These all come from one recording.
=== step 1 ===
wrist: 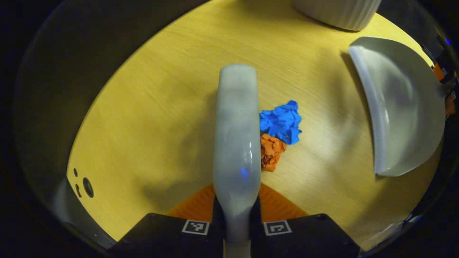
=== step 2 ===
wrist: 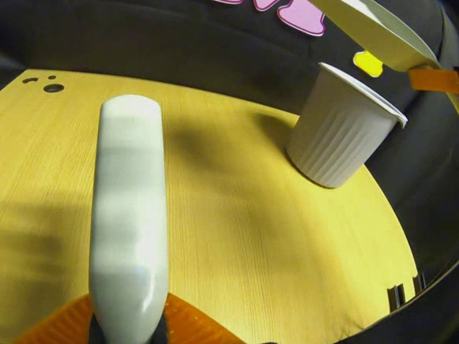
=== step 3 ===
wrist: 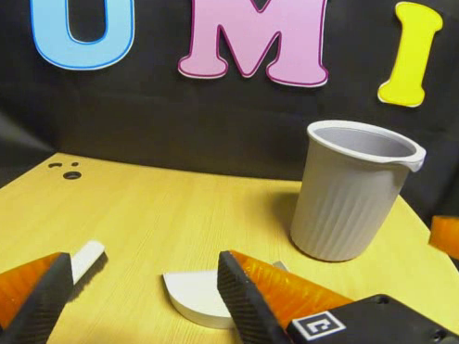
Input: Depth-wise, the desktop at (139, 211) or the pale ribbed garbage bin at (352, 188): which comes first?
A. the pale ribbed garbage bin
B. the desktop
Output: A
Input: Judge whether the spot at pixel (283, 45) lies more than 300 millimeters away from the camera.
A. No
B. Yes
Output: B
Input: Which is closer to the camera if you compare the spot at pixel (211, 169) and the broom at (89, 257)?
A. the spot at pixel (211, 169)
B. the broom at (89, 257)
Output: B
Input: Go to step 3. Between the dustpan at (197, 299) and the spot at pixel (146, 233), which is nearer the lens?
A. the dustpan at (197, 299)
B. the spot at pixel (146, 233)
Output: A
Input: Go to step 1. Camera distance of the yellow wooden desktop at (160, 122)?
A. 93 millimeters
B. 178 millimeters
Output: B
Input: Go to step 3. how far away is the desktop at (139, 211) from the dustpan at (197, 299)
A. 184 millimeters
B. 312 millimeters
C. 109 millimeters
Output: B
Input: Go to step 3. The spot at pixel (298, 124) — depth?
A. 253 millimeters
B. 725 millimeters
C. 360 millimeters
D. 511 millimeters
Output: B
